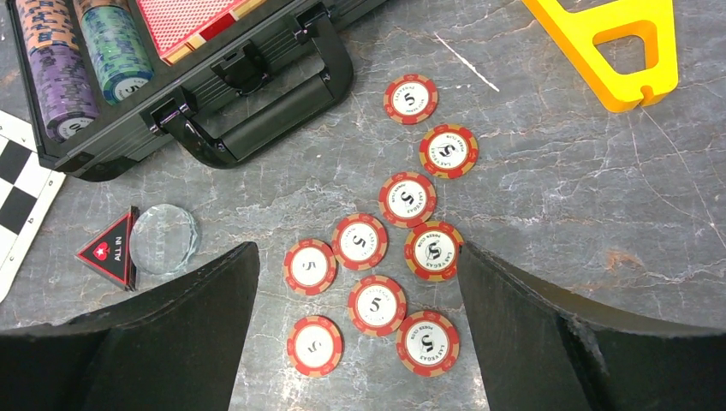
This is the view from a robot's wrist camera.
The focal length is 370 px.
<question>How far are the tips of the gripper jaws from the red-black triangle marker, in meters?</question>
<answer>0.26</answer>
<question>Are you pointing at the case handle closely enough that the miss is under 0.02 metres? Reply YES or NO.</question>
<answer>NO.</answer>
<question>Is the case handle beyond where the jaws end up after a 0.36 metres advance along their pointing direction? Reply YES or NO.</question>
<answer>NO.</answer>
